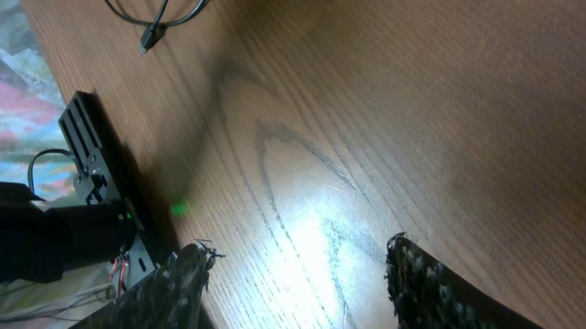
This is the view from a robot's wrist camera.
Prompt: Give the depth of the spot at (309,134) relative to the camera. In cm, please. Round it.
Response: 25 cm

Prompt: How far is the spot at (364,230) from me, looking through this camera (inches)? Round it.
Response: 9 in

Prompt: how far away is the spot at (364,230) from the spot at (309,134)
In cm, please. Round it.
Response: 9 cm

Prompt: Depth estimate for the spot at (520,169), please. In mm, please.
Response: 184 mm

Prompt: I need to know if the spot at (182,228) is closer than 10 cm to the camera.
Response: No

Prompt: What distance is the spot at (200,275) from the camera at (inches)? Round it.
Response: 4 in

